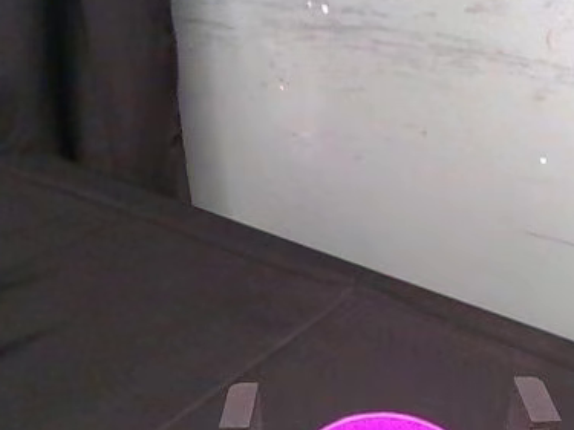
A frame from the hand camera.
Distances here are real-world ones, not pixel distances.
Straight-line distance, pixel x=507, y=241 to pixel x=285, y=75: 39.3 cm.
The camera's distance to pixel x=129, y=109 is greater than its distance to pixel x=507, y=241 by 18.9 cm.
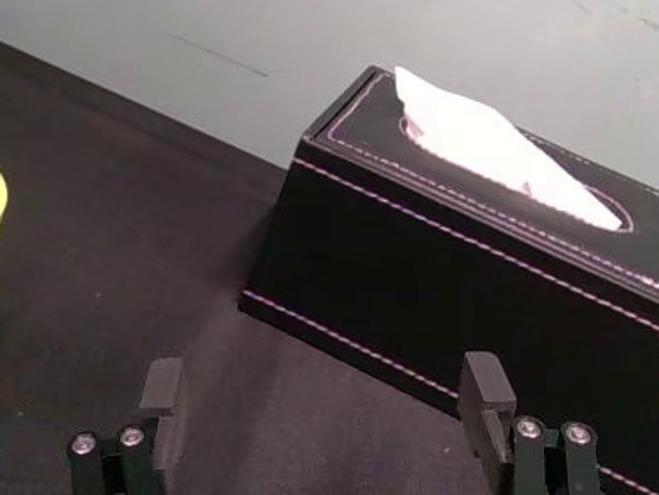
Straight-line distance, pixel x=536, y=302 to pixel x=12, y=487: 19.9 cm.
The camera's distance to pixel x=476, y=107 is greater than its distance to pixel x=12, y=487 by 10.3 cm.
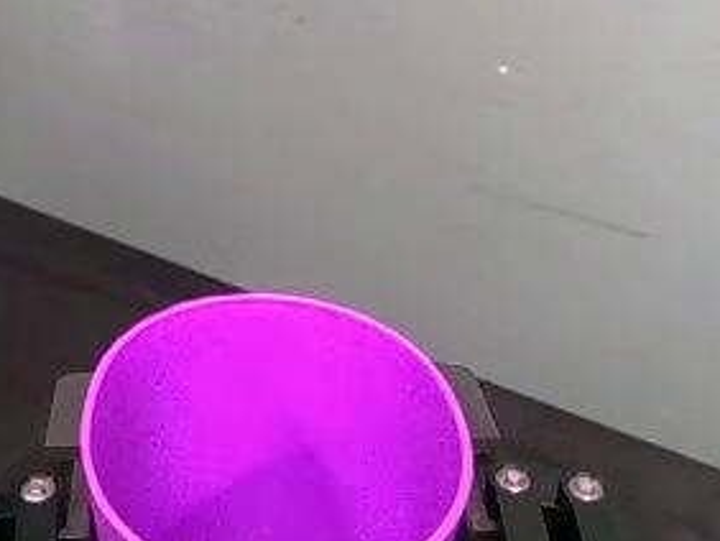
Straight-line distance, pixel x=330, y=264 to pixel x=705, y=514: 45.3 cm.
